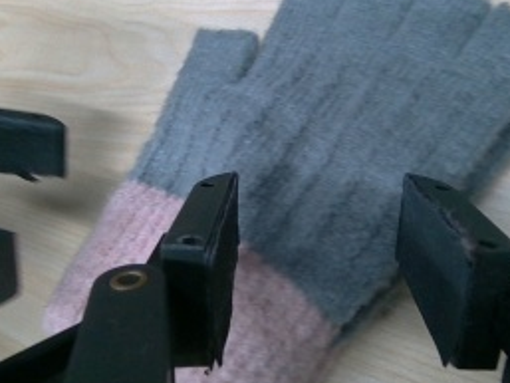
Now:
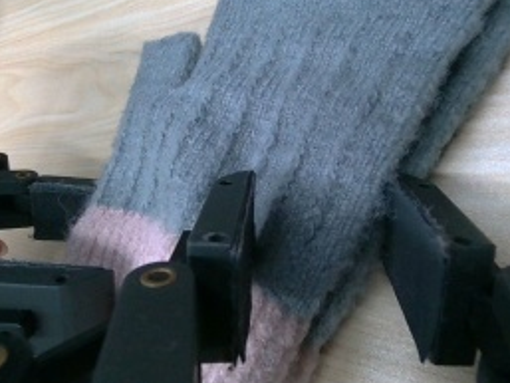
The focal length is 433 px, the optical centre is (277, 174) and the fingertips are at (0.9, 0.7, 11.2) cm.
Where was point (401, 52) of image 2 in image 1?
[461, 110]
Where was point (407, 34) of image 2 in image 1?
[468, 95]
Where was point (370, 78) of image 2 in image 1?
[428, 126]
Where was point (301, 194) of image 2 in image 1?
[351, 215]
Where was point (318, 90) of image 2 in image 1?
[379, 125]
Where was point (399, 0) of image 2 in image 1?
[464, 61]
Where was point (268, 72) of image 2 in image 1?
[330, 94]
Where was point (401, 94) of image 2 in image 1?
[456, 148]
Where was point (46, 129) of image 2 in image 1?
[40, 87]
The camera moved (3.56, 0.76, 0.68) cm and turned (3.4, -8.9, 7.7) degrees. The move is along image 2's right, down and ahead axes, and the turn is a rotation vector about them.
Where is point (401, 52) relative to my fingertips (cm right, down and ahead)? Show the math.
Match in image 1: (461, 110)
Lens distortion: small
Corrected for the turn = (461, 110) rotated by (-3.4, 8.9, -7.7) degrees = (535, 101)
Shift in x = 535 − 401 = 134 px
Pixels from centre = 535 − 277 = 258 px
Depth = (focal length × move right − pixels from centre × move ahead) / shift = (433 × 3.56 − 258 × 0.68) / 134 = (1541.48 − 175.44) / 134 = 1366.04 / 134 = 10.2 cm
Right of the camera = (x − centre x) × depth / focal length = (401 − 277) × 10.2 / 433 = 2.9 cm
Down from the camera = (y − centre y) × depth / focal length = (52 − 174) × 10.2 / 433 = -2.9 cm
From the fingertips = (right, down, depth) − fingertips = (2.9, -2.9, 10.2) − (0.9, 0.7, 11.2) = (2.0, -3.6, -1.0) cm
Between the fingers? no
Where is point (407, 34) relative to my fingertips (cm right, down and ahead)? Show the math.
Match in image 1: (468, 95)
Lens distortion: small
Corrected for the turn = (468, 95) rotated by (-3.4, 8.9, -7.7) degrees = (540, 84)
Shift in x = 540 − 407 = 133 px
Pixels from centre = 540 − 277 = 263 px
Depth = (focal length × move right − pixels from centre × move ahead) / shift = (433 × 3.56 − 263 × 0.68) / 133 = (1541.48 − 178.84) / 133 = 1362.64 / 133 = 10.2 cm
Right of the camera = (x − centre x) × depth / focal length = (407 − 277) × 10.2 / 433 = 3.1 cm
Down from the camera = (y − centre y) × depth / focal length = (34 − 174) × 10.2 / 433 = -3.3 cm
From the fingertips = (right, down, depth) − fingertips = (3.1, -3.3, 10.2) − (0.9, 0.7, 11.2) = (2.2, -4.0, -1.0) cm
Between the fingers? no
